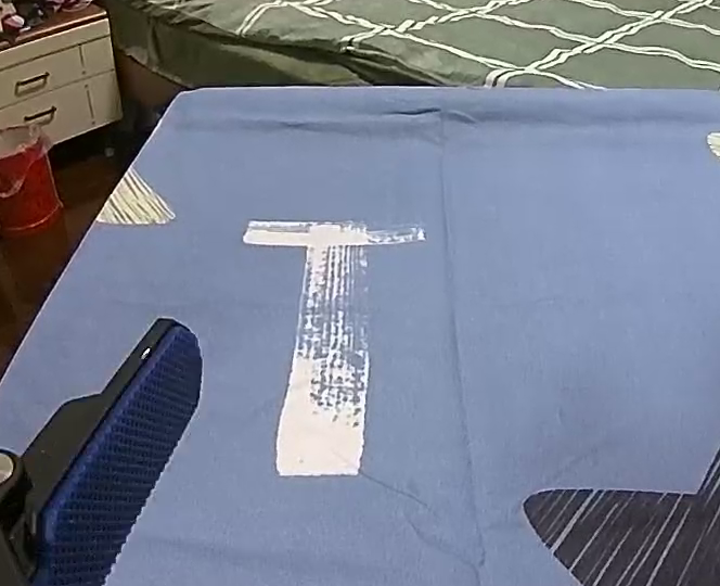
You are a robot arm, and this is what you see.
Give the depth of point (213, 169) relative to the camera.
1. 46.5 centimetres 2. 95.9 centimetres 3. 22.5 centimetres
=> 1.
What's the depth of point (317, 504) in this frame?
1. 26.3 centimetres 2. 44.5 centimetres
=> 1.
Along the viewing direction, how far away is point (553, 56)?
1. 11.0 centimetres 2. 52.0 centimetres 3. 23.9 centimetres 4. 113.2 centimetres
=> 4.
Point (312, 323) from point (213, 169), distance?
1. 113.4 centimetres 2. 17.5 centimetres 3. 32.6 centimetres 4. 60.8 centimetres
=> 2.
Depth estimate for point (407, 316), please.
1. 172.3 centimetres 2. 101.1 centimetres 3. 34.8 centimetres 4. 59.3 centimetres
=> 3.
